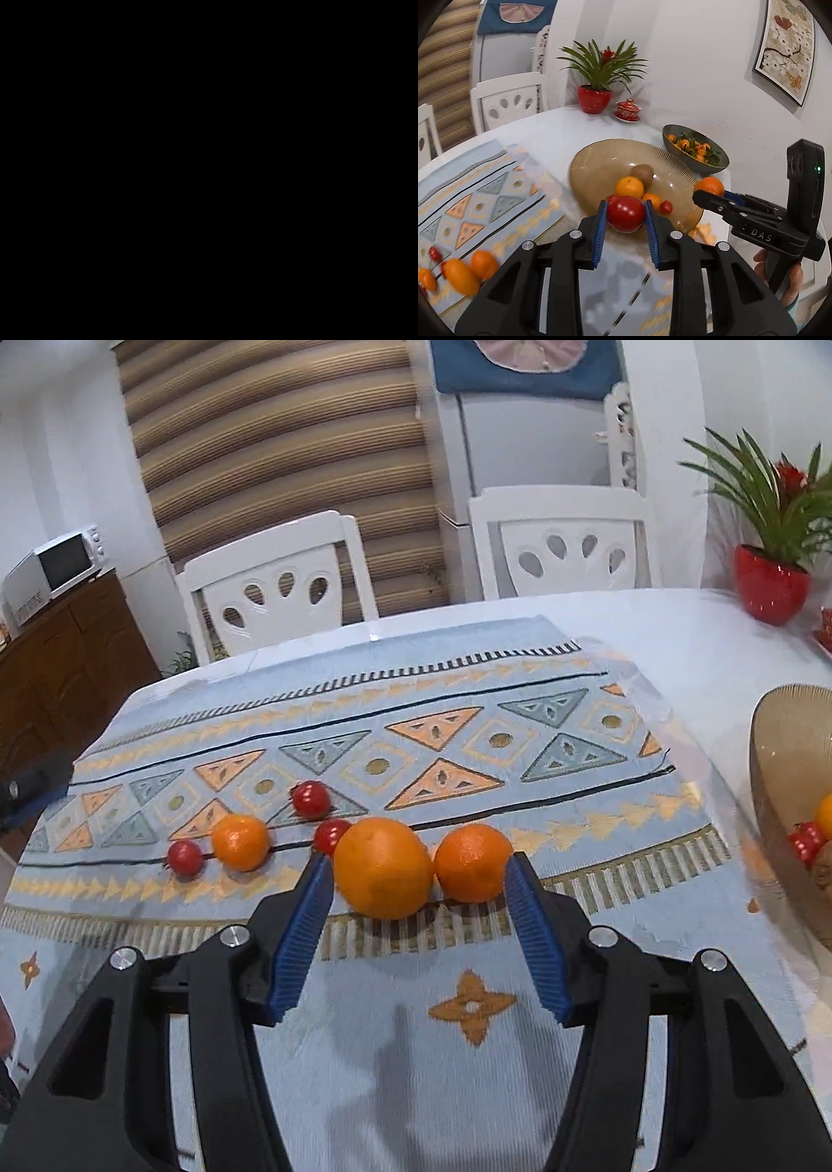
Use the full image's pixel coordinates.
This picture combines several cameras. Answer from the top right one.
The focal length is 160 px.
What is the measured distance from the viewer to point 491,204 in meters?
0.21

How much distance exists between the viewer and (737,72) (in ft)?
1.37

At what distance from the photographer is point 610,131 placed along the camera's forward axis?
0.58 metres

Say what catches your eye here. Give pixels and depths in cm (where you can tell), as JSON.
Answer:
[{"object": "amber glass bowl", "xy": [597, 165]}, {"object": "red potted plant", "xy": [597, 96], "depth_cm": 60.3}, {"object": "patterned runner", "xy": [483, 197]}, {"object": "red lidded cup", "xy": [627, 111], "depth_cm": 63.0}, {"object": "small tomato", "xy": [666, 207], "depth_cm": 30.8}, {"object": "red tomato", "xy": [625, 214], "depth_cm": 10.9}]

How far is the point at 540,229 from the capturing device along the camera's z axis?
22.1 cm

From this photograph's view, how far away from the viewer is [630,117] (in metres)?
0.65

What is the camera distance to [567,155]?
40.8 cm

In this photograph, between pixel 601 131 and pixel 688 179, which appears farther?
pixel 601 131

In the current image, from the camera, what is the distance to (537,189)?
0.915 feet

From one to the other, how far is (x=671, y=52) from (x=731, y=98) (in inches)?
11.89

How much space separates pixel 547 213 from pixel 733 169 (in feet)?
2.31

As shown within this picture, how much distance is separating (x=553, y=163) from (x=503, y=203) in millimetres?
167

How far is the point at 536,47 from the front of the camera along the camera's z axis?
574 millimetres

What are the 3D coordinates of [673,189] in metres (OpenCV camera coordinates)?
(0.116, 0.056, 0.369)

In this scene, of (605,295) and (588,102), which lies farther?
(588,102)

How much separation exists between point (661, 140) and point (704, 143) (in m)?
0.18

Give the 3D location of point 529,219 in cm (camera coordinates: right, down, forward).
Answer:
(-16.4, 9.1, 22.7)

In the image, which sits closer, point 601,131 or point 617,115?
point 601,131
